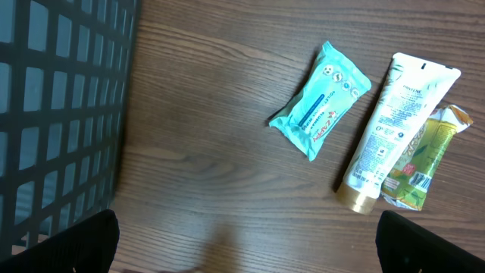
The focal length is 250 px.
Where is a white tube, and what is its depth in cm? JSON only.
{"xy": [420, 80], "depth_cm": 30.8}
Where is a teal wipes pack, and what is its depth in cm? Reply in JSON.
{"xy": [305, 120], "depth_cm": 31.0}
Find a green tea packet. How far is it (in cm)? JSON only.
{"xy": [406, 184], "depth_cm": 30.2}
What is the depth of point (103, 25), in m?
0.217
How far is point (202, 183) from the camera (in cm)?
35.6
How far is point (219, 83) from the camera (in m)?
0.334
